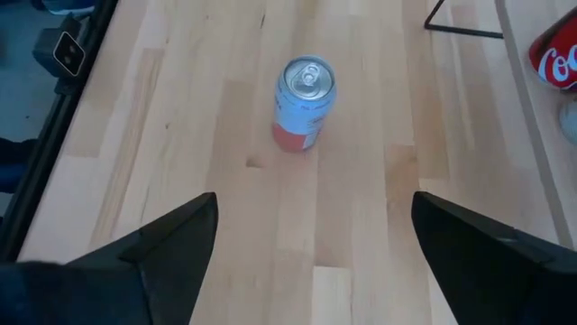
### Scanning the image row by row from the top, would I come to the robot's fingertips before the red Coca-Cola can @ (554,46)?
no

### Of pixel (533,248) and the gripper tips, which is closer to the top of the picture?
the gripper tips

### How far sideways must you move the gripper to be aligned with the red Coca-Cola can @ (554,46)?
right by 23.4 centimetres

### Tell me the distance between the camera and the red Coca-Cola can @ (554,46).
27.1 centimetres

